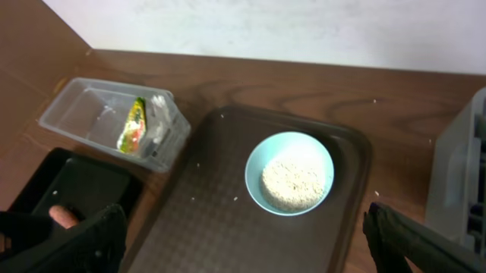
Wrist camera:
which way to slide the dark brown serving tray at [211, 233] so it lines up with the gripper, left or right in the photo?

right

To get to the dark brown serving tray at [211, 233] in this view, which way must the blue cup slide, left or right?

left

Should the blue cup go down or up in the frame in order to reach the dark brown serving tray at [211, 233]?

down

